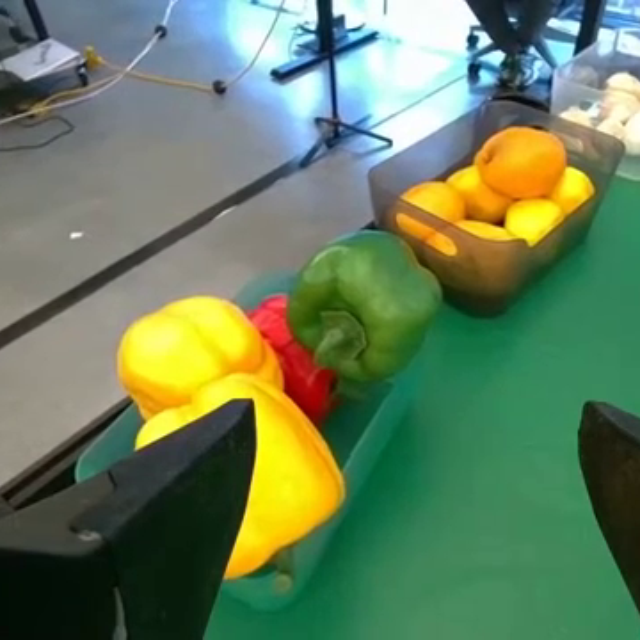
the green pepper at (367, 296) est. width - 7 cm
